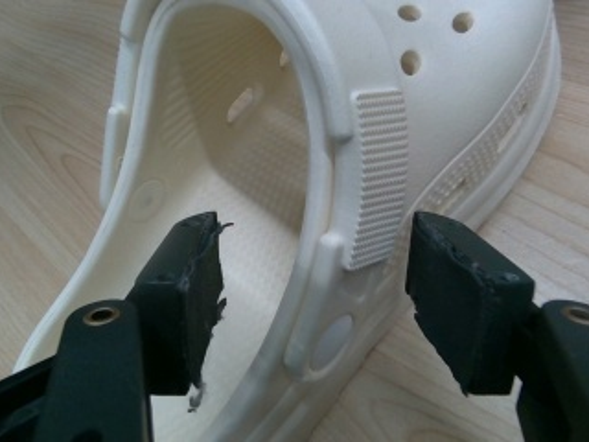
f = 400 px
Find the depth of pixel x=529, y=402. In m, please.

Roughly 0.069 m.

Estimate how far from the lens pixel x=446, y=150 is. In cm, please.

11.2 cm from the camera.

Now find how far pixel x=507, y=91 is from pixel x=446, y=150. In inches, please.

Approximately 1.1 in.

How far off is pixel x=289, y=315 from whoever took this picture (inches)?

3.9 in.

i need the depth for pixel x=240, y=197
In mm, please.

186 mm, roughly.

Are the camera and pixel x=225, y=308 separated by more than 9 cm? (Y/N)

Y

